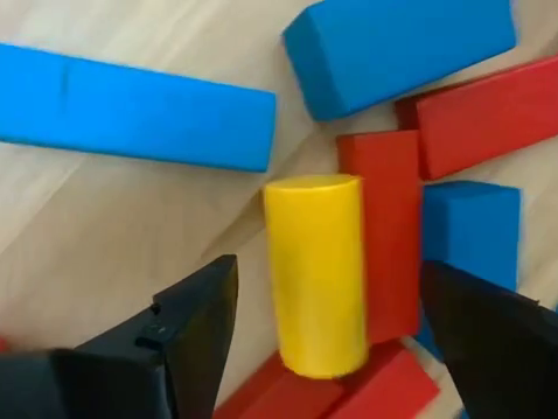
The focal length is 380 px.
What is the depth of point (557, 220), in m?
0.170
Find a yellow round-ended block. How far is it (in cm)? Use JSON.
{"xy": [318, 273], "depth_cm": 11.1}
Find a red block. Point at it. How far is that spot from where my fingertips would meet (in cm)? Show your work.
Where the fingertips would meet: at (332, 279), depth ≈ 11.0 cm
Red block: at (393, 232), depth ≈ 12.8 cm
Ahead = object depth − fingertip depth = 12.8 − 11.0 = 1.8 cm
Right of the fingertips ≈ 2.3 cm
Down from the fingertips ≈ -1.2 cm
Total distance = √(ahead² + right² + down²) = √(1.8² + 2.3² + (-1.2)²) = 3.2 cm
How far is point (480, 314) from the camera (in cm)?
7.8
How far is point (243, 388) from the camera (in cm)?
14.1
